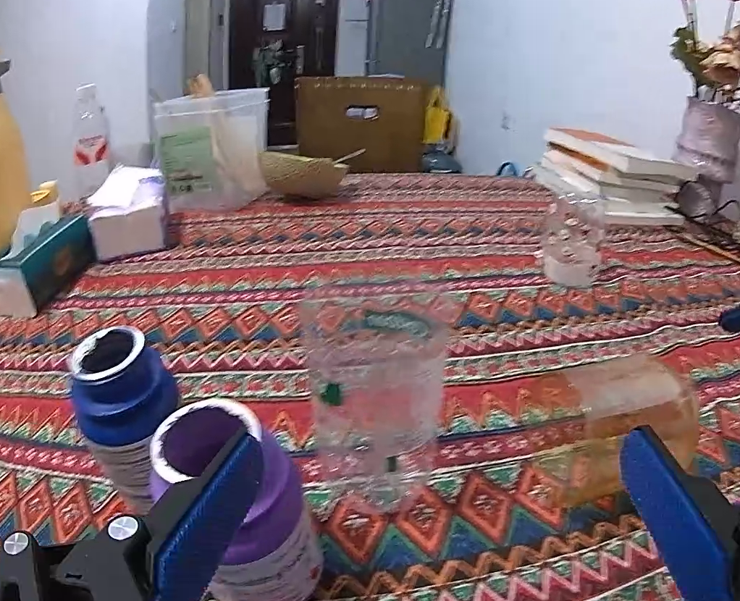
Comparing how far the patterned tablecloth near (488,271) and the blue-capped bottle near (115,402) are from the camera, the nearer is the blue-capped bottle.
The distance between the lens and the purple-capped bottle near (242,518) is 10.2 centimeters.
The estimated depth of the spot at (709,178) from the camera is 62.0 centimeters.
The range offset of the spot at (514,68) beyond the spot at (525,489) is 155.6 centimeters.
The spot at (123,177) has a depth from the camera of 55.7 centimeters.
